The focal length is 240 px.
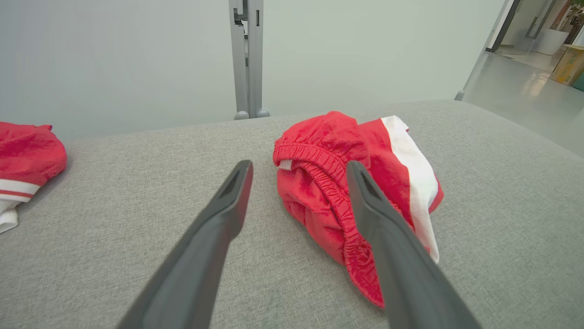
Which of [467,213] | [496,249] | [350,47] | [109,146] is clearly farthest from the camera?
[350,47]

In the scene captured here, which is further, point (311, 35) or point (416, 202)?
point (311, 35)

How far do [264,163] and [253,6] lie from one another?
0.45 m

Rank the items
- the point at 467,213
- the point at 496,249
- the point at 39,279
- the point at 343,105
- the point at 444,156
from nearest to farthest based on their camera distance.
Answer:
the point at 39,279
the point at 496,249
the point at 467,213
the point at 444,156
the point at 343,105

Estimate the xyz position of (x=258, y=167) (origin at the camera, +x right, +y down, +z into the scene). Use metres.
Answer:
(-0.039, 0.004, 0.281)

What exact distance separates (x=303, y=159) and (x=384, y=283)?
0.459 feet

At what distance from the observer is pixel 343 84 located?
75.8cm

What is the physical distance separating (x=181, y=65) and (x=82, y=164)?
0.37 metres

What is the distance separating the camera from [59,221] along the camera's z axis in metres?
0.21

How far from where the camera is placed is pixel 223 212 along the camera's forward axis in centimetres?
7.9

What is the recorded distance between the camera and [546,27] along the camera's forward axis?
9.388 ft

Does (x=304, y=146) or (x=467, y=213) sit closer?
(x=304, y=146)

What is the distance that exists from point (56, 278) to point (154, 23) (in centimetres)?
51.2

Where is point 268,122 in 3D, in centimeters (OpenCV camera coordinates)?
(-3.9, -7.2, 39.2)

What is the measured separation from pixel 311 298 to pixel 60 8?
64.8 cm

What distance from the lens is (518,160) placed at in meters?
0.35

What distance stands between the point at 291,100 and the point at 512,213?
58.9 cm

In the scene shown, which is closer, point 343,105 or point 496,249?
point 496,249

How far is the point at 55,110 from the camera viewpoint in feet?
1.64

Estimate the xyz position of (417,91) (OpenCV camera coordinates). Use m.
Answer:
(0.505, -0.293, 0.912)

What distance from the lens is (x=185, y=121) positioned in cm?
63.5

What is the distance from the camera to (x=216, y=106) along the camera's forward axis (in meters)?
0.64

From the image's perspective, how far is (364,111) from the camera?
17.92 inches
